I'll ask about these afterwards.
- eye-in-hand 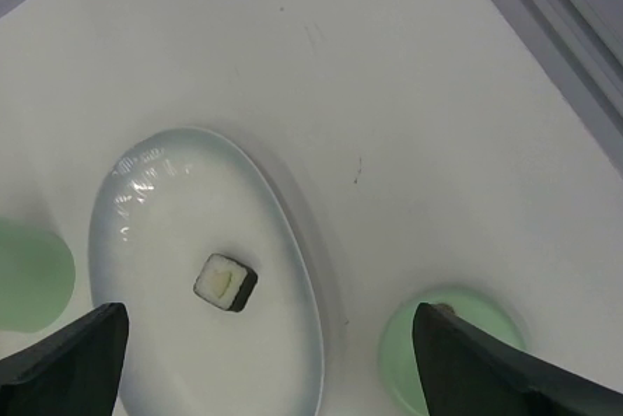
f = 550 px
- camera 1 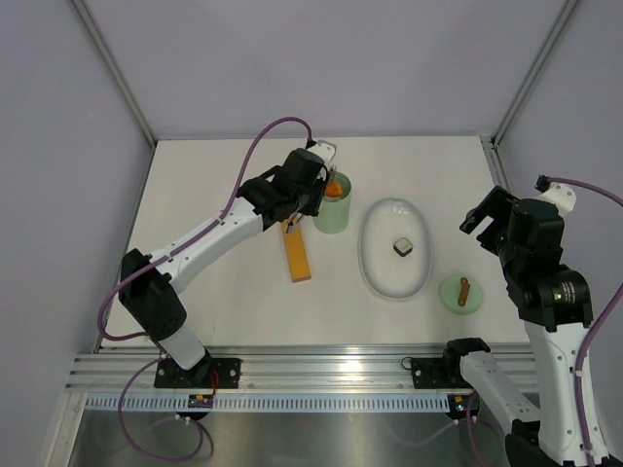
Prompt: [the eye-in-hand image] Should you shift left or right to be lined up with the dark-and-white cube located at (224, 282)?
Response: Left.

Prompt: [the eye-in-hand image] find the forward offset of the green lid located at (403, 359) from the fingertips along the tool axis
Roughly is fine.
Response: 12 cm.

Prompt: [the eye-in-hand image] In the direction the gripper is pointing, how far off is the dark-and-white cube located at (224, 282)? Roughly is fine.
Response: 19 cm.

